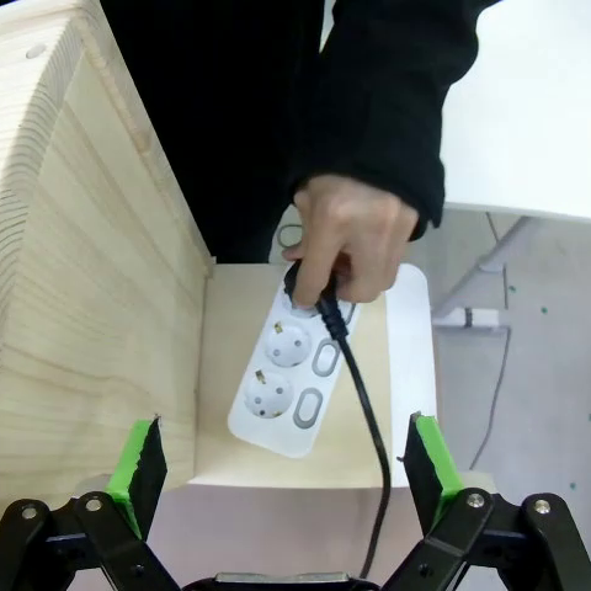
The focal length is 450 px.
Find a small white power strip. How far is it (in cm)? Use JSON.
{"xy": [278, 409], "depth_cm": 32.9}
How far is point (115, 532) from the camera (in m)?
0.082
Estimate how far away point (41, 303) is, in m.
0.134
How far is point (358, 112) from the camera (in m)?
0.246
